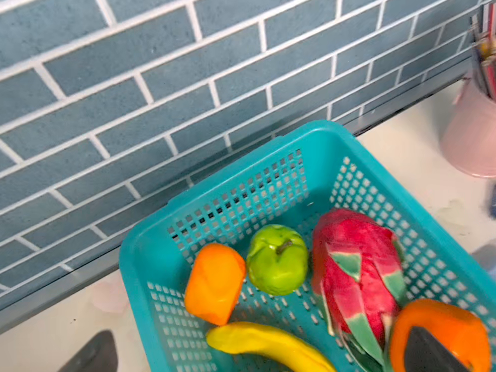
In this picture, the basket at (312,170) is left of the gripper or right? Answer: Pretty sure it's right.
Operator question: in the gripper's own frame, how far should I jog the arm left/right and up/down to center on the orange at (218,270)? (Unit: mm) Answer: Aligning the claw with the orange at (218,270) in the tool frame takes 36 mm left and 166 mm down.
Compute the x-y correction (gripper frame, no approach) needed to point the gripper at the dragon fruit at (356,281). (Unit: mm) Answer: Move the gripper 88 mm right and 141 mm down.
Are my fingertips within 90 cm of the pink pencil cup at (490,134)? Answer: Yep
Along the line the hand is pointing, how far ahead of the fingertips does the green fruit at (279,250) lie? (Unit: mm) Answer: 206 mm forward.
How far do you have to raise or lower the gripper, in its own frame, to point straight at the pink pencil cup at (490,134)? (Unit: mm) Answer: Move the gripper 71 mm down.
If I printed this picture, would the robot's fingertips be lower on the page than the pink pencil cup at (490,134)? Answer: Yep.
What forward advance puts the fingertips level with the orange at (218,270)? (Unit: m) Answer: That'd be 0.191 m.
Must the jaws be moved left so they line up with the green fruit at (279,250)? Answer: Nope
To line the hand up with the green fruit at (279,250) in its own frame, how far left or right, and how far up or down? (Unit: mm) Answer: To line the gripper up with the green fruit at (279,250) in its own frame, it should move 25 mm right and 156 mm down.
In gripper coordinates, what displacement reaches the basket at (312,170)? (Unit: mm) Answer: The fingertips will meet the basket at (312,170) after a gripper-frame move of 69 mm right, 116 mm down and 288 mm forward.
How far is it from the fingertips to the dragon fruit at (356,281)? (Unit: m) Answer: 0.225 m, roughly.
